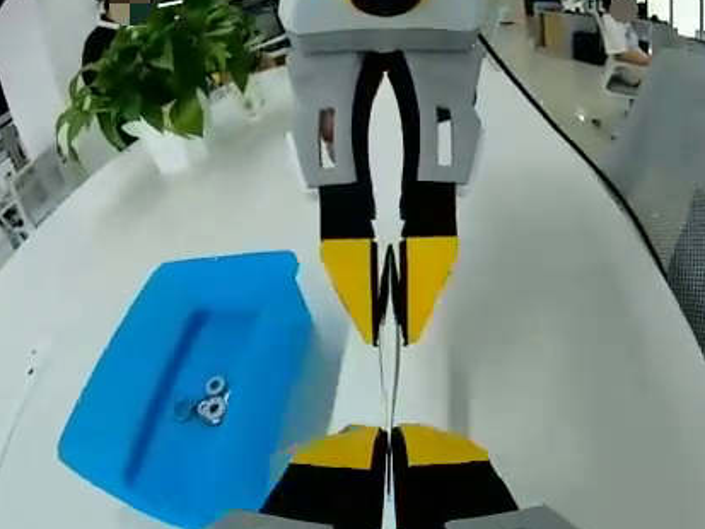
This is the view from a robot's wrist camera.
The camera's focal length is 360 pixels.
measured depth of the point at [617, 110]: 247.7cm
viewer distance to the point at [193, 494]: 15.6cm
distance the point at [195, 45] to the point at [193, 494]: 56.6cm
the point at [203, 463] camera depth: 17.1cm
